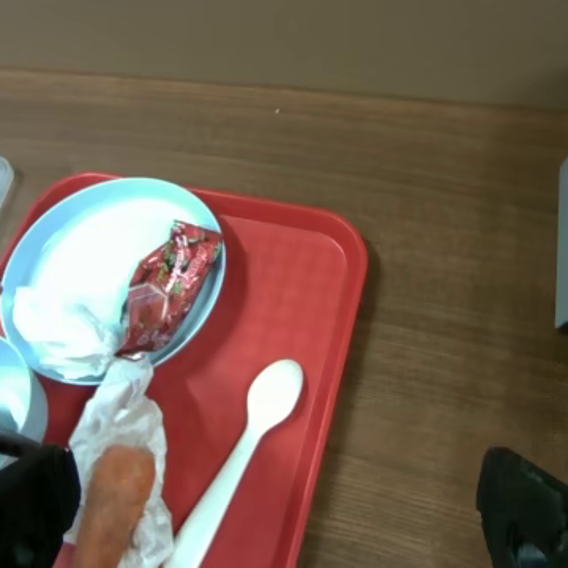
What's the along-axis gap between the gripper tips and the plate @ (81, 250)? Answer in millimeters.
336mm from the fingertips.
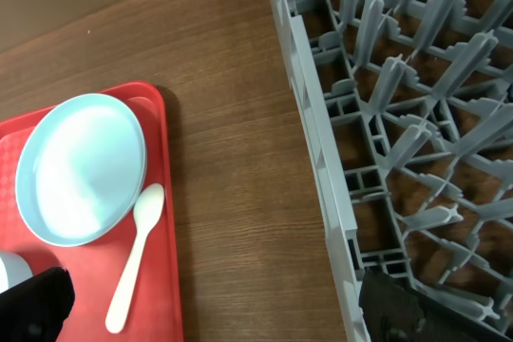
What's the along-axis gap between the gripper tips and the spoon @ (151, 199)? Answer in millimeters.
215mm from the fingertips.
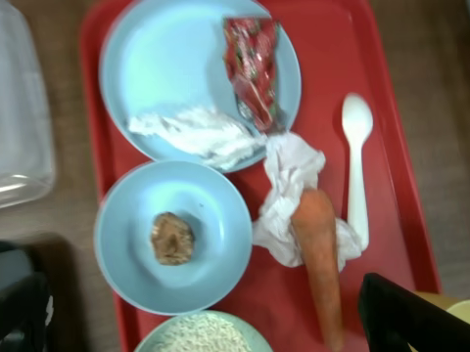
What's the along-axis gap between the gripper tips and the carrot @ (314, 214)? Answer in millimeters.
158mm from the fingertips.
